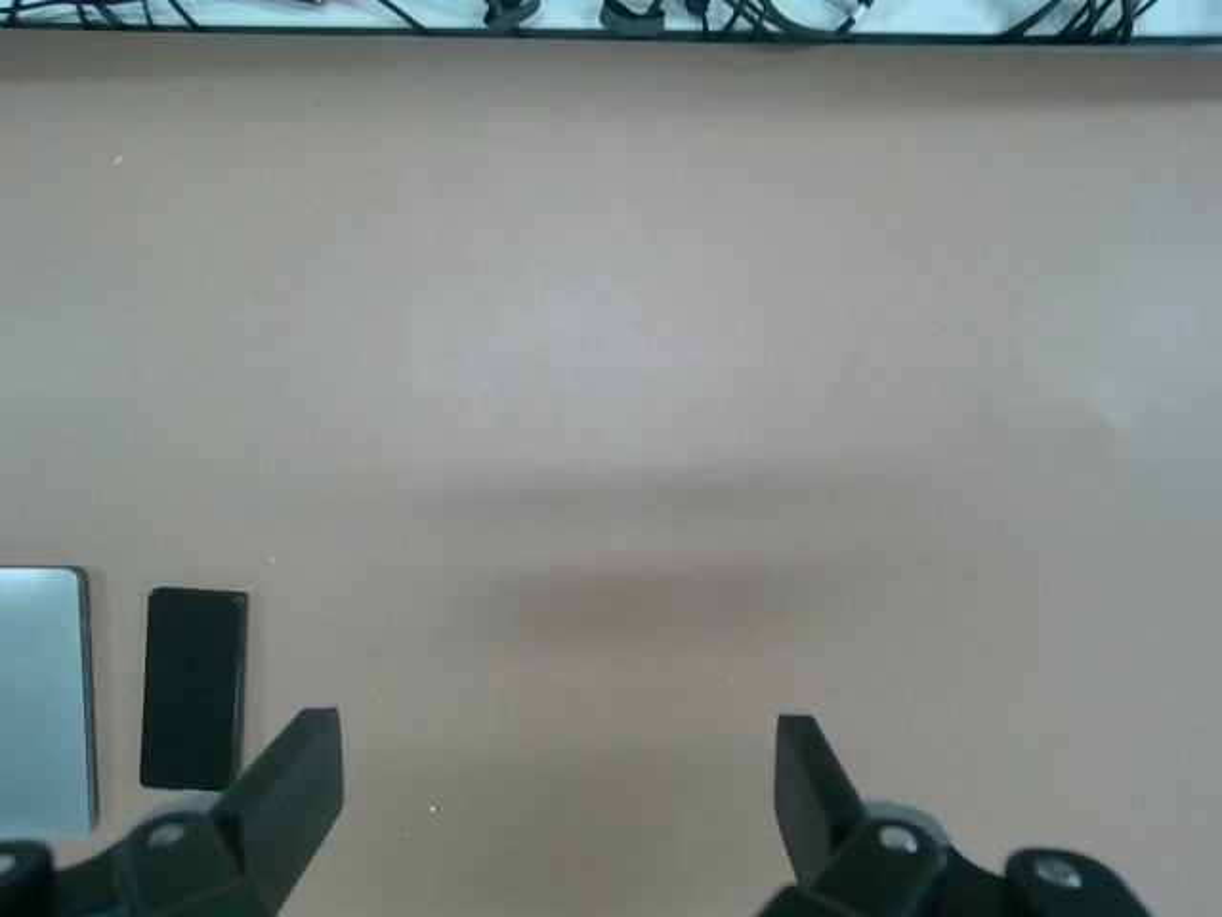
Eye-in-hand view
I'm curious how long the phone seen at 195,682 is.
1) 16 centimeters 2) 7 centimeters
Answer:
1) 16 centimeters
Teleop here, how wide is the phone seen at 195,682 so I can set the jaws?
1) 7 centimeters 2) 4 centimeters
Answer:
1) 7 centimeters
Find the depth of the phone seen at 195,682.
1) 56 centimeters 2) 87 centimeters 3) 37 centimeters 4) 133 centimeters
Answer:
1) 56 centimeters
